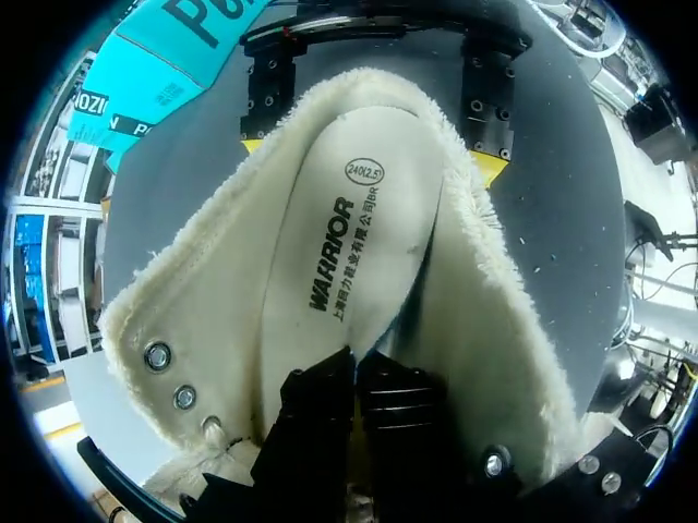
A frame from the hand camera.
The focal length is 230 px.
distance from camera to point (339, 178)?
93 millimetres
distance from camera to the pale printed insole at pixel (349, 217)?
94 millimetres
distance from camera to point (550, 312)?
93 millimetres
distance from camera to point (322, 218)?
96 millimetres
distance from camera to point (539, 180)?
91 millimetres
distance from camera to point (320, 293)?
98 millimetres
